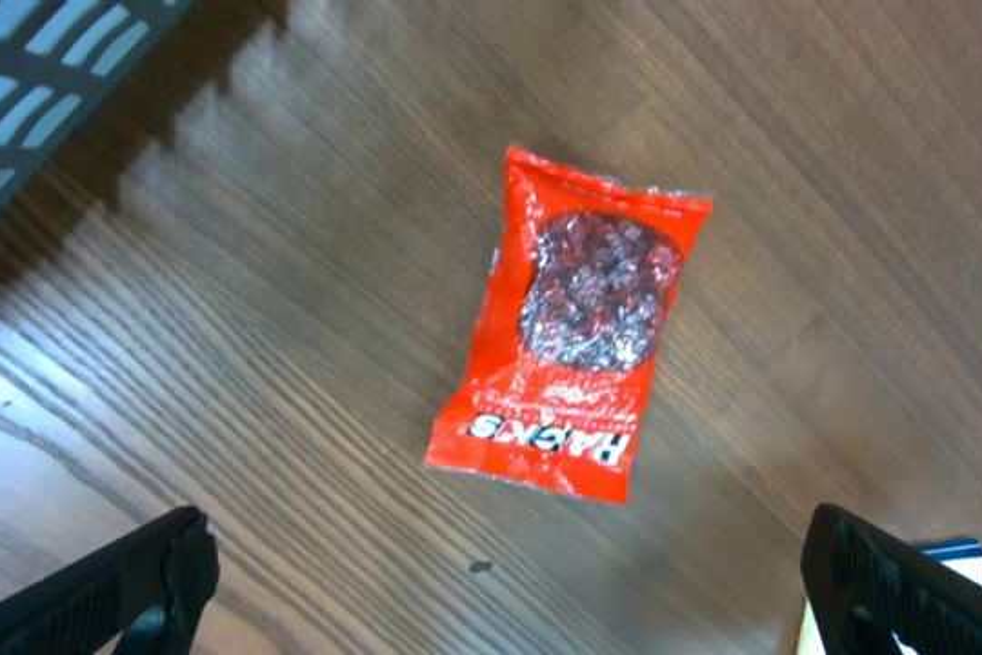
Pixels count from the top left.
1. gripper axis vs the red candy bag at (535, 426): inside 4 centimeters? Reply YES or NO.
NO
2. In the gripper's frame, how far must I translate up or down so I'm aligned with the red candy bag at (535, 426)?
down 10.4 centimeters
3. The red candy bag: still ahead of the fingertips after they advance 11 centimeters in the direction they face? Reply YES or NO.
YES
